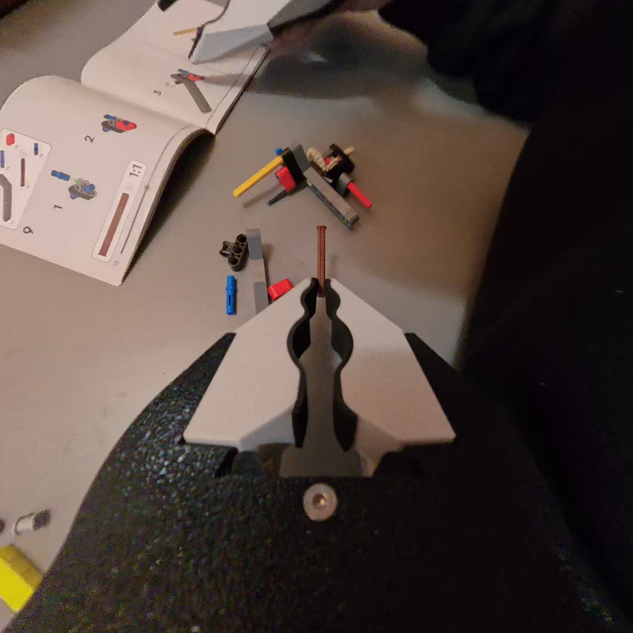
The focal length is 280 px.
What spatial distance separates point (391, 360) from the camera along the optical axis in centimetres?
8.5

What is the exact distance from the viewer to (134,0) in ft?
0.770

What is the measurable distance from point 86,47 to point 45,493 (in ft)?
1.002

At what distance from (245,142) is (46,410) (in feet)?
0.675

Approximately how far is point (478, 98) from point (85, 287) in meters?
0.336

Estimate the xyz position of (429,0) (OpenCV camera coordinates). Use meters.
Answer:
(0.083, -0.231, 0.195)

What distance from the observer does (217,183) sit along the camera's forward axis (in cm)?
19.4

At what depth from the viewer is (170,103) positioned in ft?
0.668

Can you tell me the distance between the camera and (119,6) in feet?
0.757

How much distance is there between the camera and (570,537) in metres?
0.106

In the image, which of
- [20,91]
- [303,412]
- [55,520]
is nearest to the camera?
[303,412]

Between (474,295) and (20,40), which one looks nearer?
(474,295)

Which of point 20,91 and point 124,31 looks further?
point 124,31

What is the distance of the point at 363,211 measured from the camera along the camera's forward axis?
7.84 inches

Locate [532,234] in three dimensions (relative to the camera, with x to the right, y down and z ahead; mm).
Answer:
(123, -47, 153)

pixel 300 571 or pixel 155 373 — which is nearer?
pixel 300 571

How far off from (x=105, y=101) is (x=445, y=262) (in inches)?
9.79

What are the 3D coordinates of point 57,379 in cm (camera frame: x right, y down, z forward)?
(-13.5, 3.2, 15.0)

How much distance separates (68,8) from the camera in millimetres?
224

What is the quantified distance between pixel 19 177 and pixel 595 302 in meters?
0.303

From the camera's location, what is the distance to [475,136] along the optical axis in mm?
232

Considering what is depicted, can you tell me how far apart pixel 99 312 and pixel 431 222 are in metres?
0.224

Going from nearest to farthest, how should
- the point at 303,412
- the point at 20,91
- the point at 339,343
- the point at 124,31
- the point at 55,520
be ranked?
1. the point at 303,412
2. the point at 339,343
3. the point at 55,520
4. the point at 20,91
5. the point at 124,31
